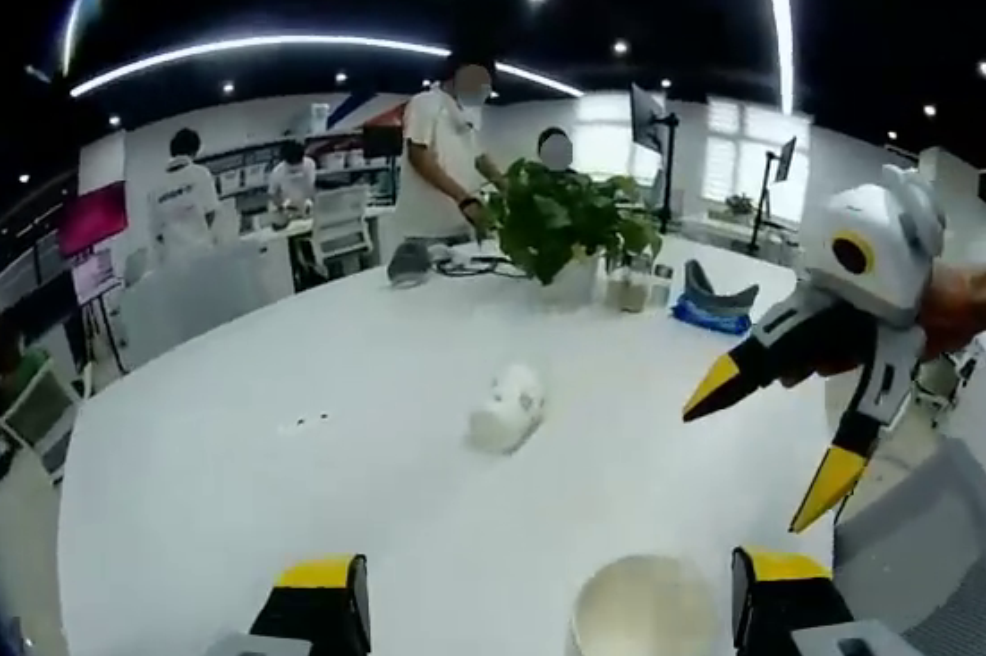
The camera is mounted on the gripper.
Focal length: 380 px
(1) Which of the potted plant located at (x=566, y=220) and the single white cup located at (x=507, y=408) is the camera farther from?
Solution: the potted plant
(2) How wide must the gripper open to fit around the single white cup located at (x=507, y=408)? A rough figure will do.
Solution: 0.06 meters
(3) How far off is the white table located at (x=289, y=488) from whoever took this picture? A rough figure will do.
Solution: 0.32 meters
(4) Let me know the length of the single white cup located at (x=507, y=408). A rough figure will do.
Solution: 0.10 meters
